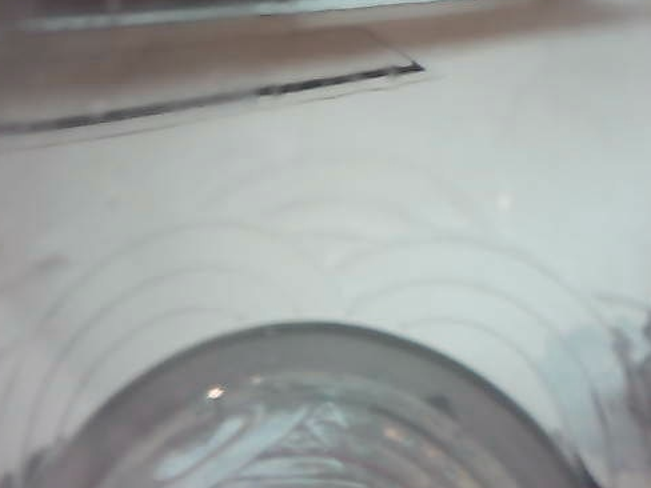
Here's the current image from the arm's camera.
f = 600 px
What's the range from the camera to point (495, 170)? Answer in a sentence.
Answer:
The distance from the camera to point (495, 170) is 15.2 inches.
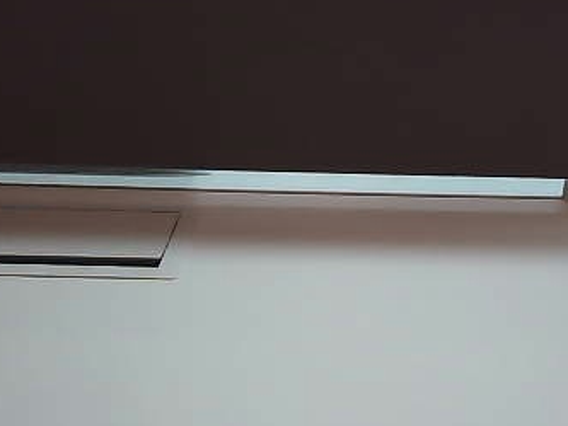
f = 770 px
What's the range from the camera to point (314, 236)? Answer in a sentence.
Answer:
The distance from the camera to point (314, 236) is 22.2 inches.
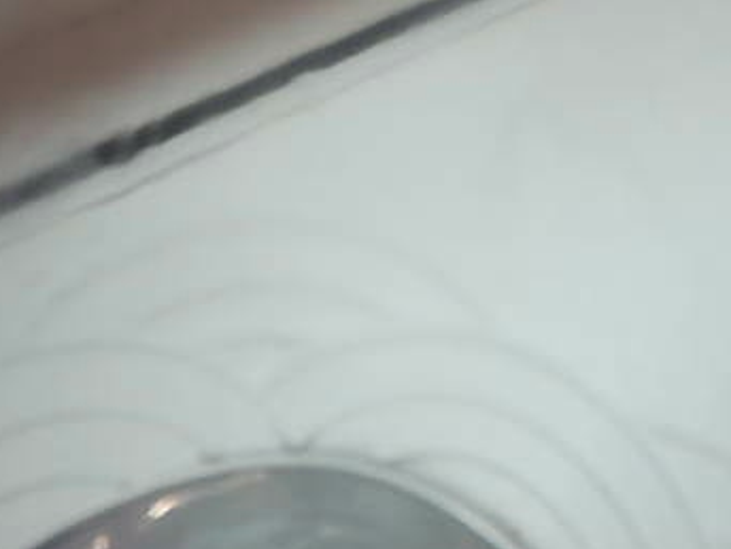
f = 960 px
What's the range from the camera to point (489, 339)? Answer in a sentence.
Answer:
The distance from the camera to point (489, 339) is 10.7 inches.
